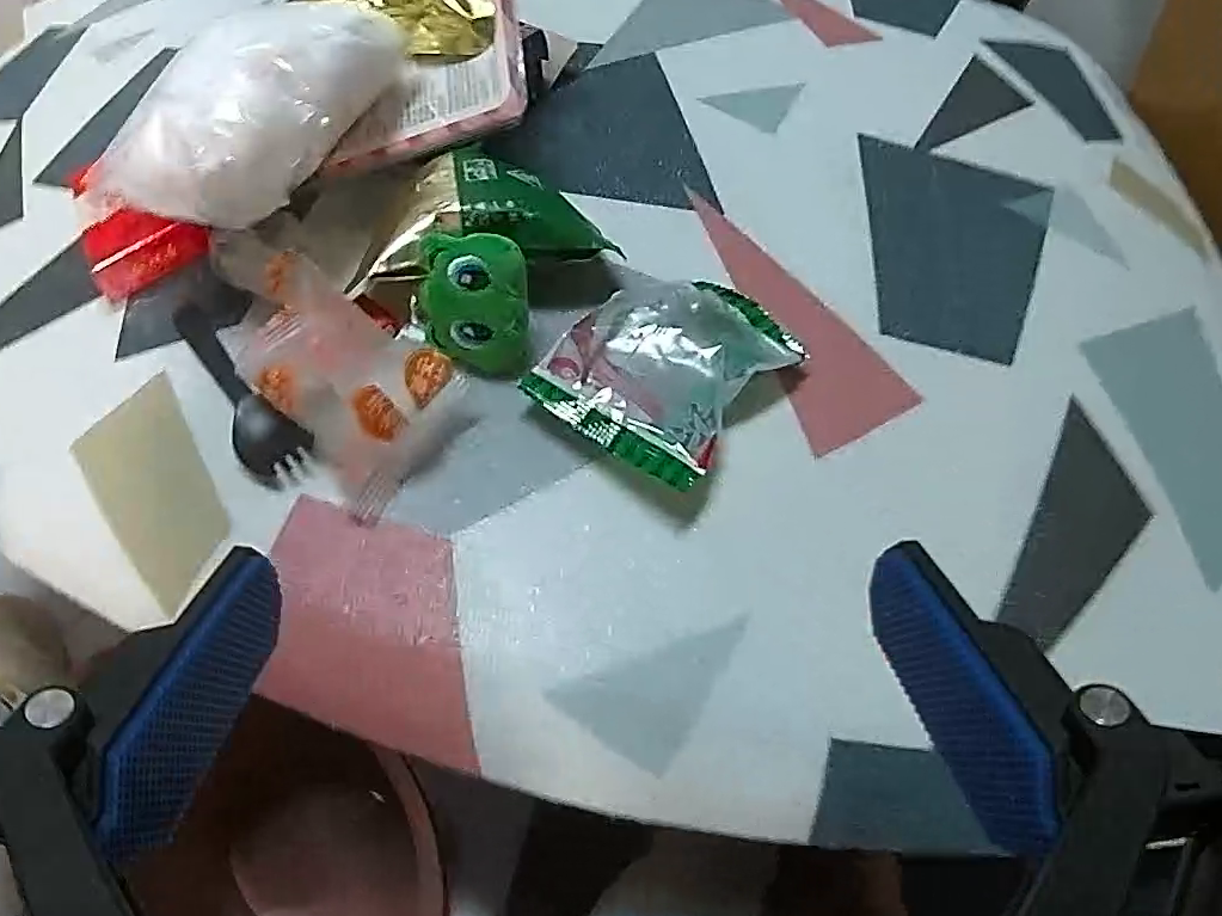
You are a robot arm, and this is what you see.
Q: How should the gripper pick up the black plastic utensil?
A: Grip it gently by the handle
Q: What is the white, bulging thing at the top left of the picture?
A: A plastic bag
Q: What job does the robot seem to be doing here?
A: Clearing rubbish off a table
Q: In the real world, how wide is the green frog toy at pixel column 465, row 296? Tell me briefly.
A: Approximately 40 millimeters.
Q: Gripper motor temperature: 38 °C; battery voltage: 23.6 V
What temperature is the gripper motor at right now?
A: The gripper motor is at 38 °C.
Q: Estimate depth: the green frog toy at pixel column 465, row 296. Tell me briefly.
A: The depth is 242 millimeters.
